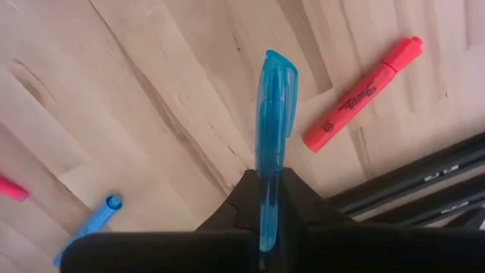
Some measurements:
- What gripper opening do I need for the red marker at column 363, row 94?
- Approx. 1.7 cm.
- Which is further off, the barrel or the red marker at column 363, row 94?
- The red marker.
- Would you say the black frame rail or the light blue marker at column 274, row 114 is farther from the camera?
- The black frame rail.
